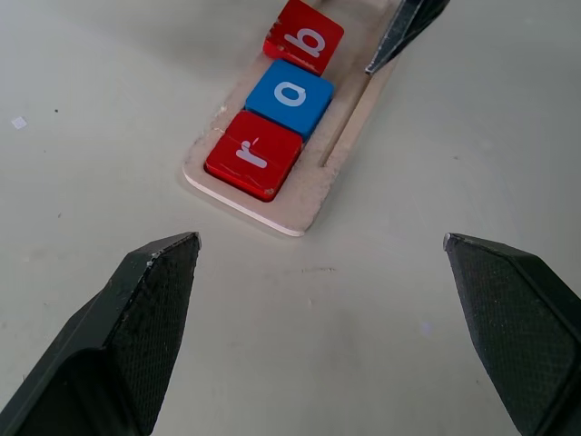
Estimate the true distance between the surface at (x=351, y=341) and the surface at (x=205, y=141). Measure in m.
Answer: 0.101m
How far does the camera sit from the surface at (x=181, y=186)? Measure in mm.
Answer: 146mm
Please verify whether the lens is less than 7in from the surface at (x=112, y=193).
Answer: yes
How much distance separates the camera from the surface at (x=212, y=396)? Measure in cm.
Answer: 11.9cm
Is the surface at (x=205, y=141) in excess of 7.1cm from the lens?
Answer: yes
